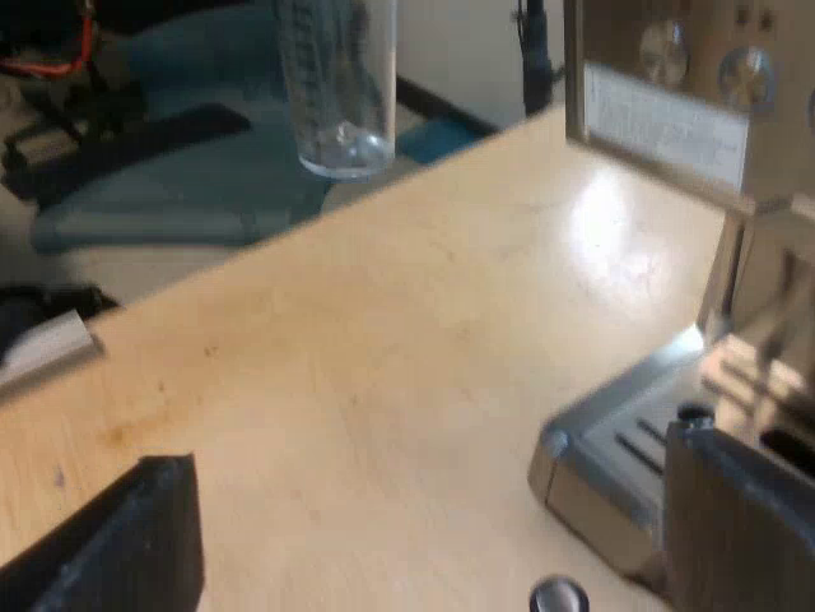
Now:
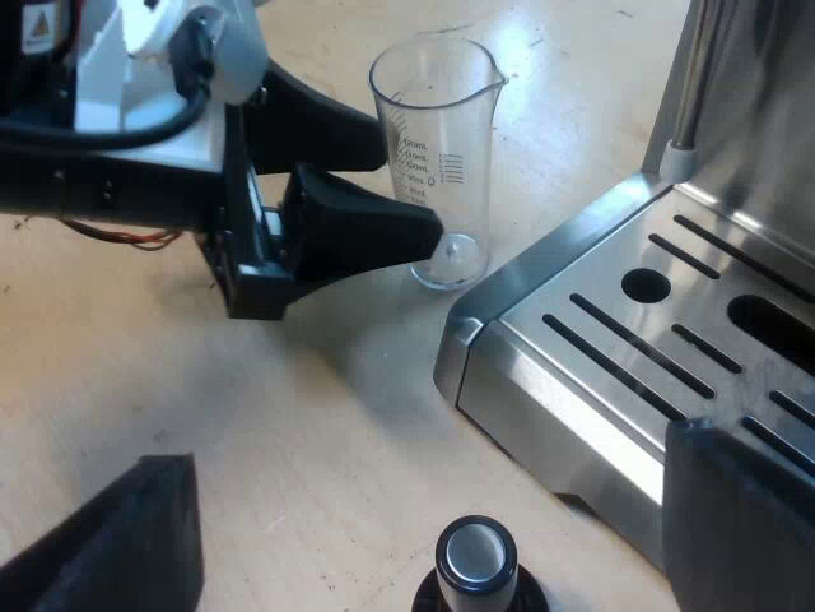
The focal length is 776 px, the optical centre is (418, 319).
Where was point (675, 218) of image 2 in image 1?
[722, 366]
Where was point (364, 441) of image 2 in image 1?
[471, 526]
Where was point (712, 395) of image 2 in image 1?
hidden
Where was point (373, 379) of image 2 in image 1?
[478, 478]
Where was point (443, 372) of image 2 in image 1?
[535, 475]
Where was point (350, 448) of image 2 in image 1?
[460, 530]
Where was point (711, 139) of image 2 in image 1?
[748, 308]
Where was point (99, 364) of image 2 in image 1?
[267, 452]
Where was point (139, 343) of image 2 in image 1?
[297, 438]
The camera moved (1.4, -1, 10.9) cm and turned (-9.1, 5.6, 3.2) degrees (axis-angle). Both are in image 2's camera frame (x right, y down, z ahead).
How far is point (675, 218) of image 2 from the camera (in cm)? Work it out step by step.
Match in image 1: (722, 366)
Lens distortion: small
Without the rotation = (722, 366) rotated by (9.1, -5.6, -3.2) degrees = (637, 228)
Parallax in x = 637 - 675 = -38 px
Pixels from centre = 637 - 418 = 219 px
Depth = (focal length × move right - pixels from centre × move ahead) / parallax = (776 × 1.4 - 219 × 10.9) / (-38) = (1086.4 - 2387.1) / (-38) = -1300.7 / (-38) = 34.2 cm
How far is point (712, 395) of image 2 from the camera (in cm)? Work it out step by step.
Match in image 1: hidden, so can't triangulate
Depth ≈ 27.8 cm
